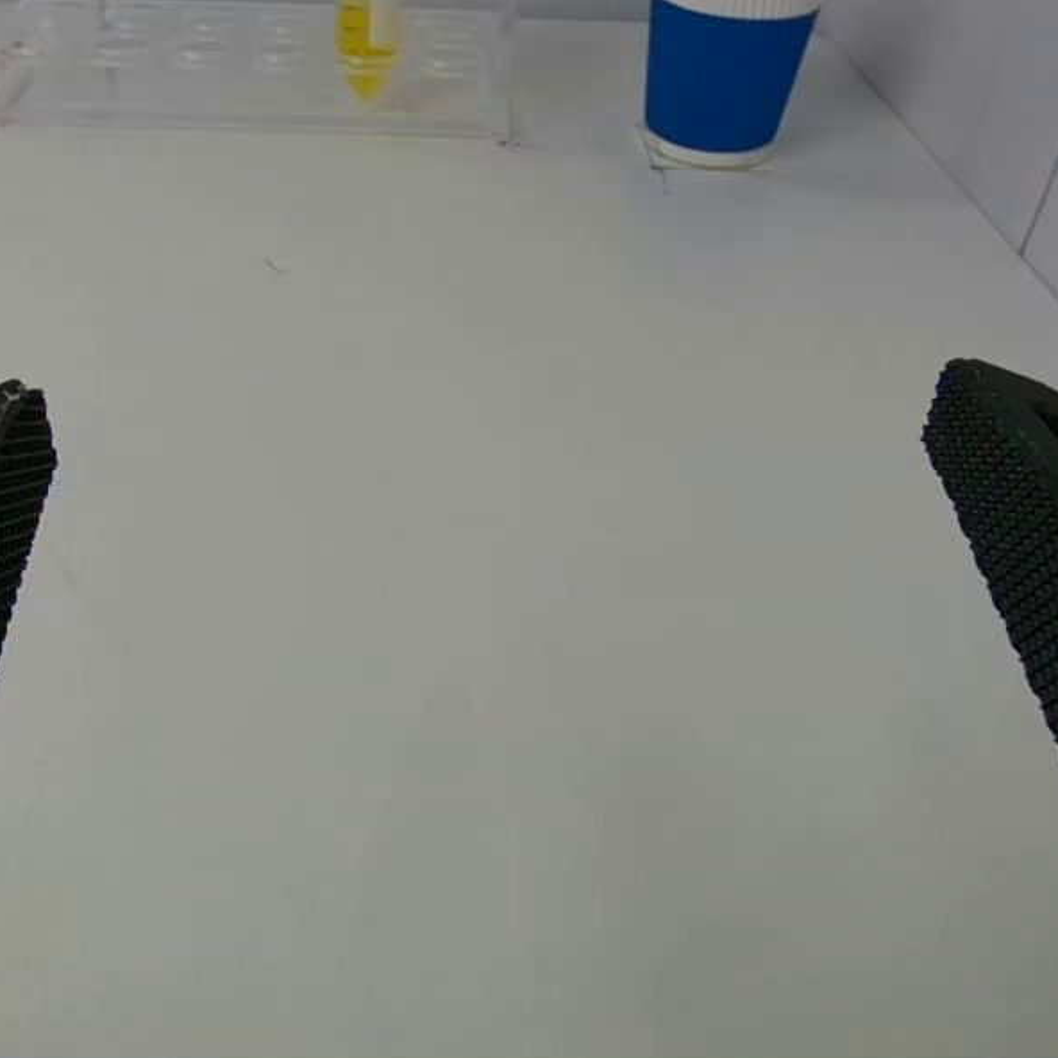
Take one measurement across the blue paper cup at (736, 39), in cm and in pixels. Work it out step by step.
Real size ≈ 6.3 cm
Edge pixels: (649, 35), (804, 43)
Size in pixels = √((804 - 649)² + (43 - 35)²) = 155 px
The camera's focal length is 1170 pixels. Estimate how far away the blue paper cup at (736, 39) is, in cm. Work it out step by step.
Depth = focal length · real size / size in pixels = 1170 · 6.3 / 155 = 47.6 cm
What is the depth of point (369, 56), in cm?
50.7
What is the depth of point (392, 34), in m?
0.50
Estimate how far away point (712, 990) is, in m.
0.22
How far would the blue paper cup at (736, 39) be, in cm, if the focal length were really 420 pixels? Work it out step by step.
Depth = focal length · real size / size in pixels = 420 · 6.3 / 155 = 17.1 cm
